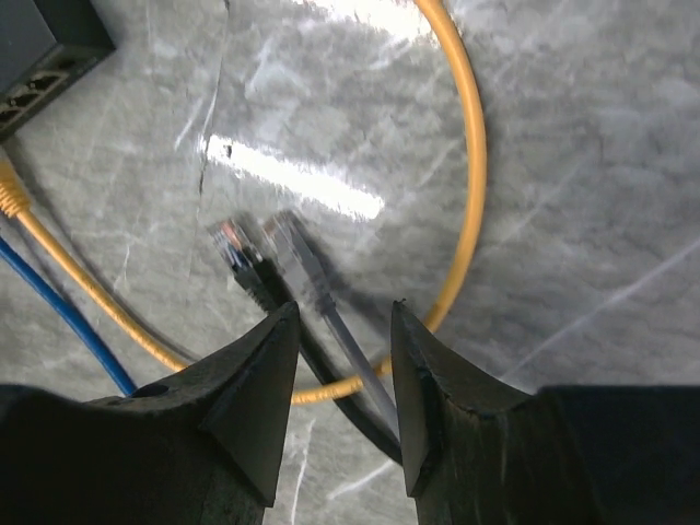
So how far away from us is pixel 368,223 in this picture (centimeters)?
Roughly 16.0cm
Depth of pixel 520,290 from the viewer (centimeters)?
Roughly 15.1cm
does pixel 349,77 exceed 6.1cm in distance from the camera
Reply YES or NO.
YES
